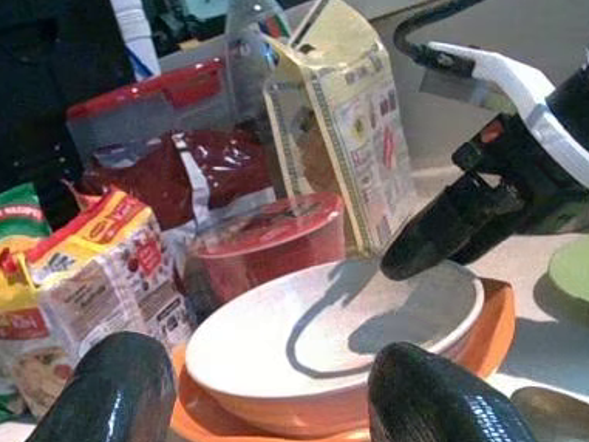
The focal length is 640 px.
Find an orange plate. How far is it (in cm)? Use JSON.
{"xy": [201, 422], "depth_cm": 32.4}
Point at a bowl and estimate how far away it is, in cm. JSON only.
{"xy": [283, 354], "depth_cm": 39.4}
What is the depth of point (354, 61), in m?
0.568
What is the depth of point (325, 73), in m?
0.531
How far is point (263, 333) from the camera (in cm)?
40.1
